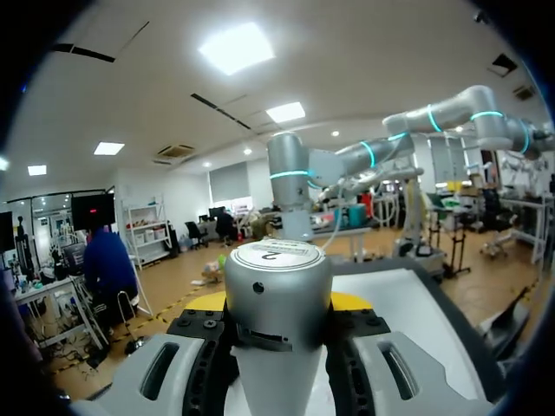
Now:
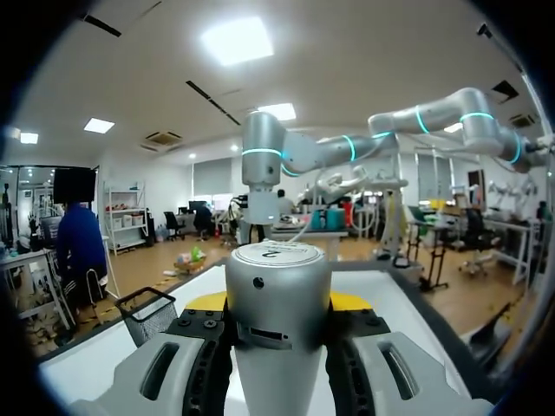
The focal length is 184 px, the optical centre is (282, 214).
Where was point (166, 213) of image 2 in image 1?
[187, 223]
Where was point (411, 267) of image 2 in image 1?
[434, 255]
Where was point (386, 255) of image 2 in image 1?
[409, 244]
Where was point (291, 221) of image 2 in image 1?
[315, 221]
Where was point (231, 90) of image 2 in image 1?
[237, 97]
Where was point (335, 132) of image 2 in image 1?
[347, 126]
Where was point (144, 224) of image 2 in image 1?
[166, 237]
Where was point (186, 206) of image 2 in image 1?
[207, 214]
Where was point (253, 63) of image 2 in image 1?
[255, 68]
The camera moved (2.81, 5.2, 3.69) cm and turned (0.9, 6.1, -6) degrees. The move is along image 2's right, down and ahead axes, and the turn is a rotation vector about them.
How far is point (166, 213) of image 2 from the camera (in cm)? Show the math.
Same point in image 1: (187, 223)
Lens distortion: too large to triangulate
Estimated depth: about 455.1 cm
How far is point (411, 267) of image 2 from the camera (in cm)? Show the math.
Same point in image 1: (434, 255)
Lens distortion: too large to triangulate
Estimated depth: about 149.6 cm
